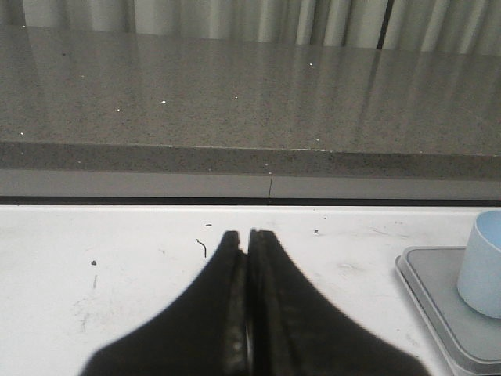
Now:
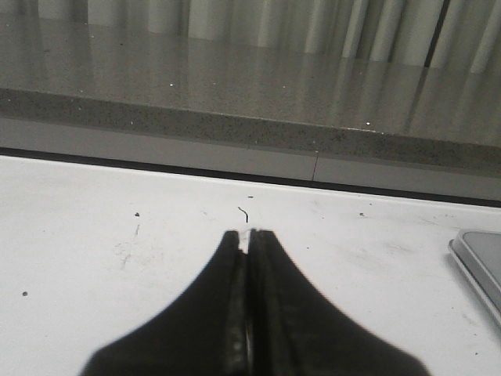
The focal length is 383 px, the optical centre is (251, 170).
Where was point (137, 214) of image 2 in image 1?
[93, 262]
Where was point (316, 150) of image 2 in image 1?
[269, 172]
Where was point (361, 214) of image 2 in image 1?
[316, 231]
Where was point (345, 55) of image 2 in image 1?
[299, 41]
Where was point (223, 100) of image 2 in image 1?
[173, 126]
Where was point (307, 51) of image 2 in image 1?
[261, 39]
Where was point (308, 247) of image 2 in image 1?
hidden
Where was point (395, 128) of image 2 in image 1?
[344, 142]
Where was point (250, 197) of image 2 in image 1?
[208, 225]
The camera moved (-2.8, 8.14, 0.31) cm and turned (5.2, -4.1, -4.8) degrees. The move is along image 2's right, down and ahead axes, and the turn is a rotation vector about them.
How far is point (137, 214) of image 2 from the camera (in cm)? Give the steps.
Same point in image 1: (93, 262)
Lens distortion: small
With the camera's turn undone = (93, 262) rotated by (-5.2, 4.1, 4.8) degrees = (112, 284)
Parallax in y = 284 − 214 = 70 px
Pixels from centre = 284 − 170 = 114 px
Depth = (focal length × move down − pixels from centre × move ahead) / parallax = (383 × 8.14 − 114 × 0.31) / 70 = (3117.62 − 35.34) / 70 = 3082.28 / 70 = 44.0 cm
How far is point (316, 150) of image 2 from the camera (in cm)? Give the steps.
Same point in image 1: (269, 172)
Lens distortion: small
With the camera's turn undone = (269, 172) rotated by (-5.2, 4.1, 4.8) degrees = (295, 210)
Parallax in y = 210 − 150 = 60 px
Pixels from centre = 210 − 170 = 40 px
Depth = (focal length × move down − pixels from centre × move ahead) / parallax = (383 × 8.14 − 40 × 0.31) / 60 = (3117.62 − 12.4) / 60 = 3105.22 / 60 = 51.8 cm
